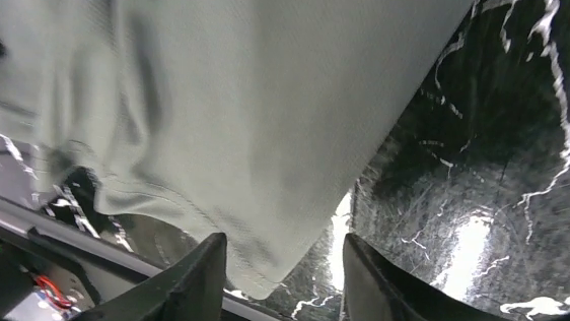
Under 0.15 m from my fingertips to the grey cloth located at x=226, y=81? Yes.
